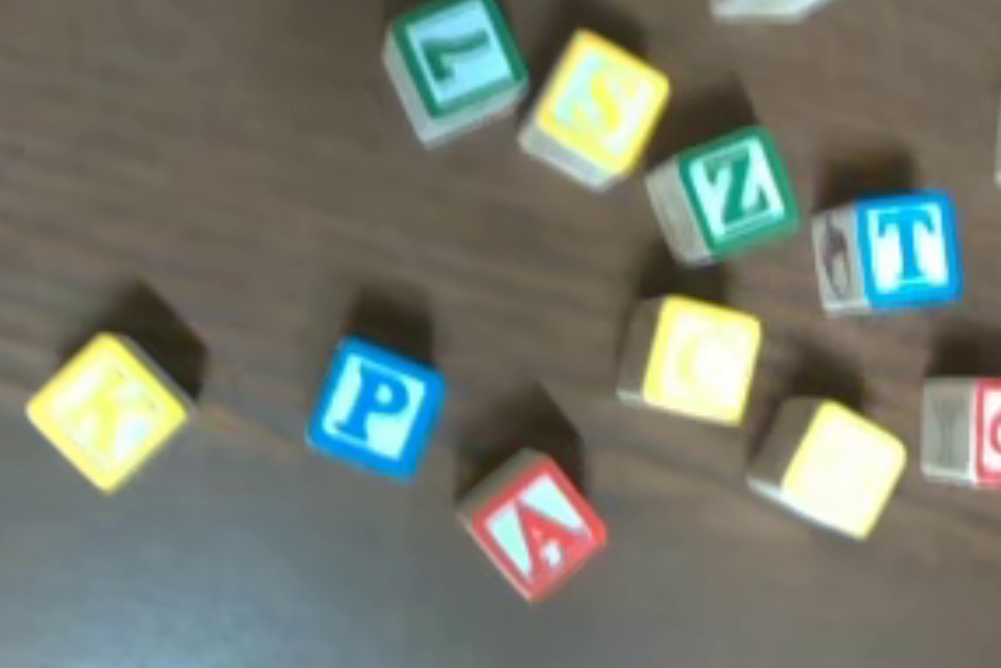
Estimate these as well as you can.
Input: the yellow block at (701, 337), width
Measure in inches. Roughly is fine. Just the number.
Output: 1
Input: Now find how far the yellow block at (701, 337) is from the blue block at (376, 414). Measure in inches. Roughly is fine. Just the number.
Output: 4
